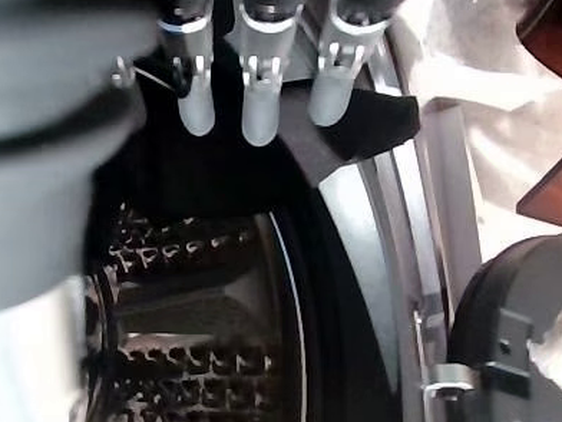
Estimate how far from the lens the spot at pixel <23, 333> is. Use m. 0.08 meters
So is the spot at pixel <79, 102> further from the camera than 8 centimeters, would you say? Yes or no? no
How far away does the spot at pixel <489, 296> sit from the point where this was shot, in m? 0.35 meters
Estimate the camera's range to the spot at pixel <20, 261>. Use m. 0.07 meters
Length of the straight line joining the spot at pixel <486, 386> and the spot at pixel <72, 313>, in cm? 29 centimeters
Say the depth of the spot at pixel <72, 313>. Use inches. 3 inches
